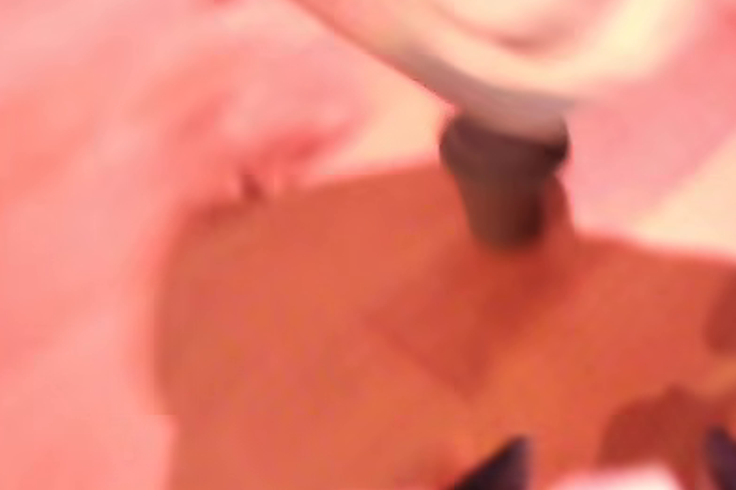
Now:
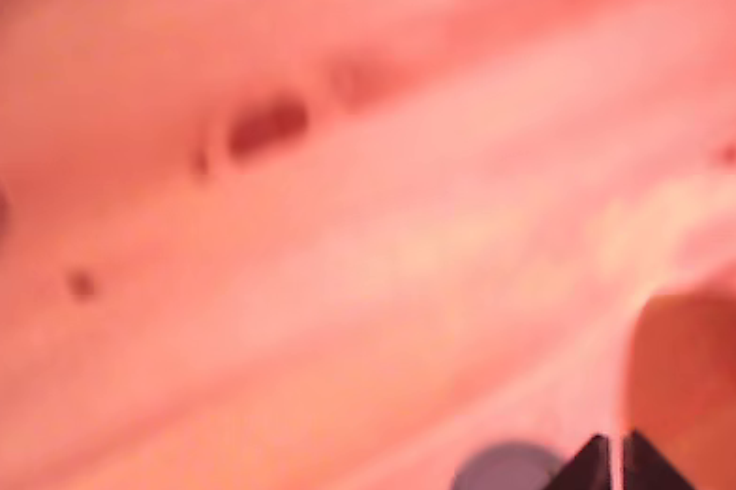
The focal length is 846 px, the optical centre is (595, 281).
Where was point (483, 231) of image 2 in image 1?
out of view
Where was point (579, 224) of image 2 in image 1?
[20, 101]
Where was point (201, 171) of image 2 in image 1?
out of view
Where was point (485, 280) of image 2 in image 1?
out of view
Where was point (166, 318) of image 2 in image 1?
out of view
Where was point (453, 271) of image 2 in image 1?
out of view
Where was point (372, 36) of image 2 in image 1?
out of view
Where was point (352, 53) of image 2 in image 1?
out of view
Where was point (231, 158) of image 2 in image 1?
out of view
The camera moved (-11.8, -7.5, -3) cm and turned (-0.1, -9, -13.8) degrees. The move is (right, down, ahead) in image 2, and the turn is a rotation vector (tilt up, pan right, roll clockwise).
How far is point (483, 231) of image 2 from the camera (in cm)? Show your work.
Same point in image 1: out of view, so can't triangulate
Depth by eye ≈ 33.0 cm
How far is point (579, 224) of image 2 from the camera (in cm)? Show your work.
Same point in image 1: (20, 101)
Lens distortion: small
Without the rotation = (20, 101) rotated by (0.1, 9, 13.8) degrees = (248, 8)
Disparity in x = 248 - 579 = -331 px
Pixels from centre = 248 - 595 = -347 px
Depth = (focal length · move right - pixels from centre · move ahead) / disparity = (846 · (-11.8) - (-347) · (-3)) / (-331) = (-9982.8 - 1041) / (-331) = -11023.8 / (-331) = 33.3 cm
